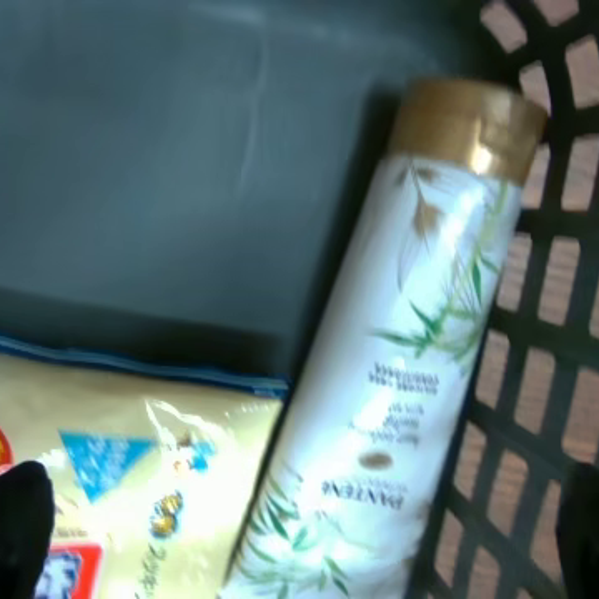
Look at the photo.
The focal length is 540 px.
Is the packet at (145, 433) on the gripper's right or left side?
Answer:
left
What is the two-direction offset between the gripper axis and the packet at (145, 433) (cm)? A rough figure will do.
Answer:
left: 5 cm, then down: 6 cm
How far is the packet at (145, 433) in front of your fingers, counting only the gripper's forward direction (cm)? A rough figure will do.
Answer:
8 cm
